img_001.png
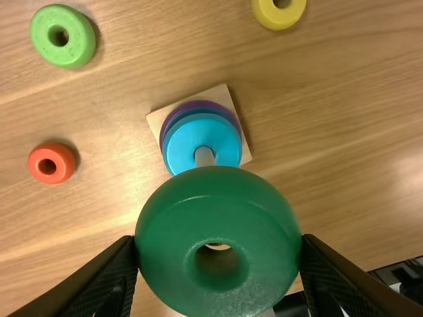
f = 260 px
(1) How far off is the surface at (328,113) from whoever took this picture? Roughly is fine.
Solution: approximately 28 centimetres
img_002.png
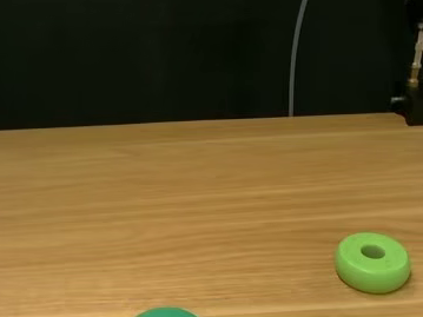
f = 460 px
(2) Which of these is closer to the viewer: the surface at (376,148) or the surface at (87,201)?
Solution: the surface at (87,201)
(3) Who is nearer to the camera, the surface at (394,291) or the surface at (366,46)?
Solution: the surface at (394,291)
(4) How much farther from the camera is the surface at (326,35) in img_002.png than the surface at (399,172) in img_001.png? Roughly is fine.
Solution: 37 centimetres
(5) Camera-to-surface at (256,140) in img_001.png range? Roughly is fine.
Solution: approximately 29 centimetres
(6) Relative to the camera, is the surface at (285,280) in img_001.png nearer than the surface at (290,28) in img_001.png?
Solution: yep
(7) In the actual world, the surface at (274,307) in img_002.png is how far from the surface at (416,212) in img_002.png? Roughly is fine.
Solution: approximately 18 centimetres
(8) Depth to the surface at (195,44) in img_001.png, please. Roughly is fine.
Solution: approximately 25 centimetres
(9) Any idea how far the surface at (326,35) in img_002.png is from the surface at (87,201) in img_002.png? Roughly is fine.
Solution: approximately 43 centimetres
